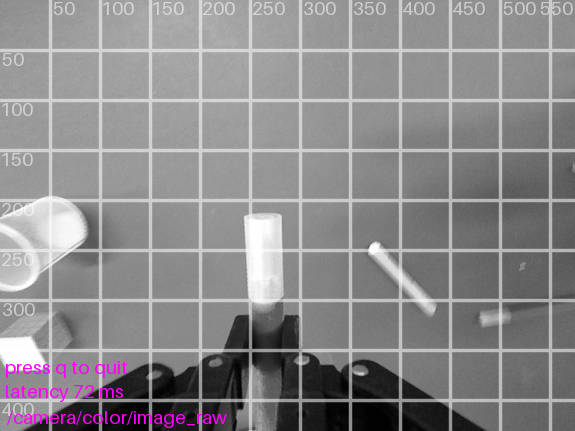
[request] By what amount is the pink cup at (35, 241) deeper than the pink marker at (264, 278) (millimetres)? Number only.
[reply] 257
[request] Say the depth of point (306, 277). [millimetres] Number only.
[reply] 483
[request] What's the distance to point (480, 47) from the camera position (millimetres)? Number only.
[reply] 351
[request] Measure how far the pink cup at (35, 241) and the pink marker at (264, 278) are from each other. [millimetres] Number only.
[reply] 385
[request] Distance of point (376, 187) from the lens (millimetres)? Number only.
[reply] 421
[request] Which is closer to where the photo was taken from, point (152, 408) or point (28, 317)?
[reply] point (152, 408)
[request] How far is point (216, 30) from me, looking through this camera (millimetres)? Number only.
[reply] 369
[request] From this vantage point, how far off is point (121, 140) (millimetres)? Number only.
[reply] 429
